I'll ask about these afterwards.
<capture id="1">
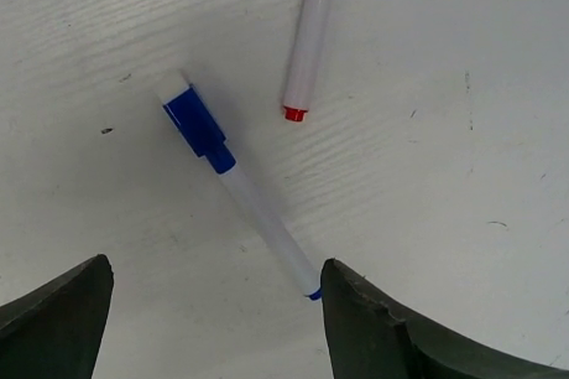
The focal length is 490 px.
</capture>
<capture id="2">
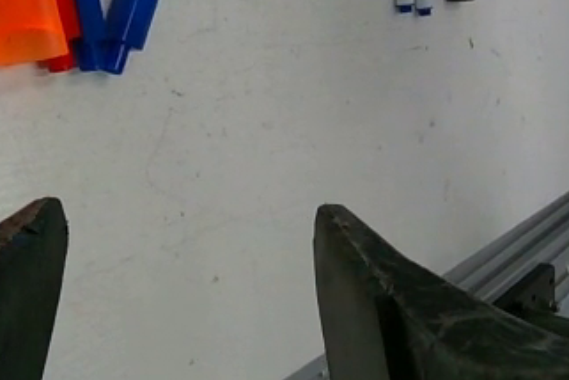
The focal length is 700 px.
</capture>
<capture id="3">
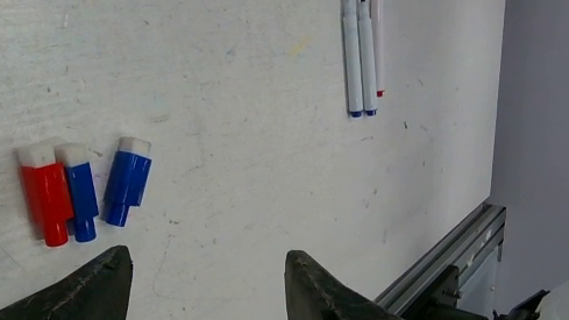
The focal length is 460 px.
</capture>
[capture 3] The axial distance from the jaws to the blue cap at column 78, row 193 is 3.9cm.
